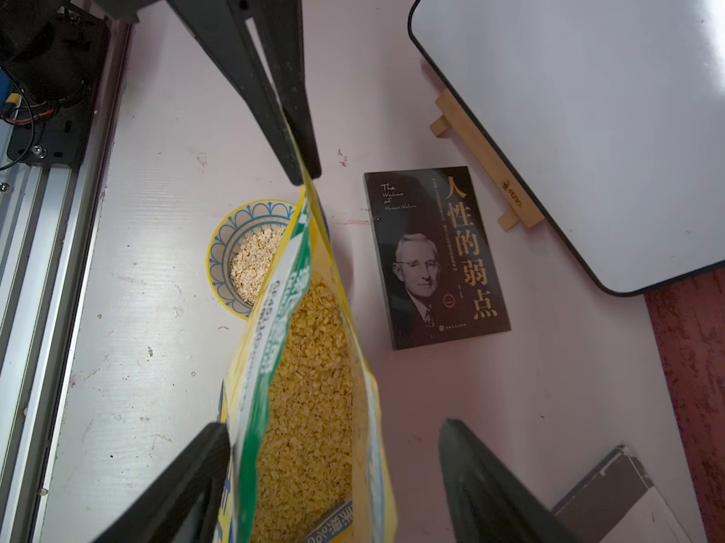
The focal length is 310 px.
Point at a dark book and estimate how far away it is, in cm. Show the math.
Position in the image: (445, 302)
Edges: (422, 169), (452, 340)
Apparent span = √((452 - 422)² + (340 - 169)²) = 174 px
Actual span ≈ 20.5 cm
Depth = focal length · actual span / apparent span = 310 · 20.5 / 174 = 36.5 cm
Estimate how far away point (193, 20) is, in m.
0.090
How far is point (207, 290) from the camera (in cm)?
34.2
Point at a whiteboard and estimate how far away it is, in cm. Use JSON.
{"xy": [617, 97], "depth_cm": 29.7}
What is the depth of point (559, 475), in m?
0.346
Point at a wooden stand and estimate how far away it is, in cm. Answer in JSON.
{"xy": [454, 119], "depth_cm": 38.8}
